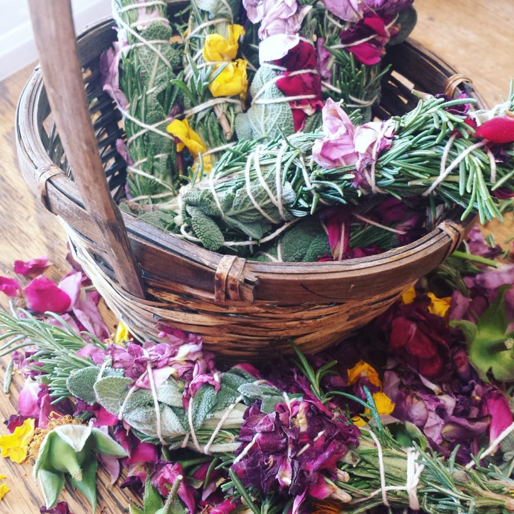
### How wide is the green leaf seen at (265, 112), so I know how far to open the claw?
3.0 cm

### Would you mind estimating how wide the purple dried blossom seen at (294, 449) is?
5.8 cm

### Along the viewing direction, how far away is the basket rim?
36.8 cm

